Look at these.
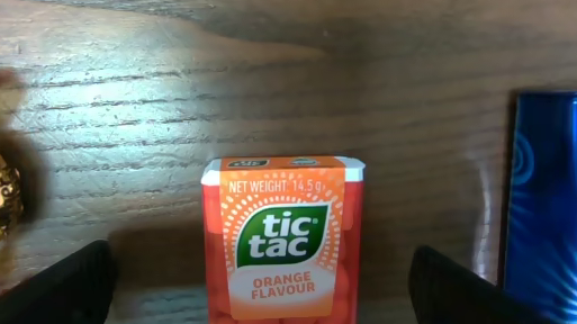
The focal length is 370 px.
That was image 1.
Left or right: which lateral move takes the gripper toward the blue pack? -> right
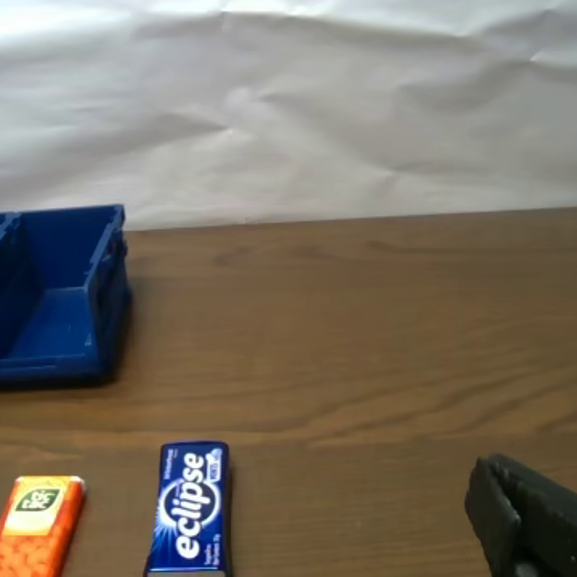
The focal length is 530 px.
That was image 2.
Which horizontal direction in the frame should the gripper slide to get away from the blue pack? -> right
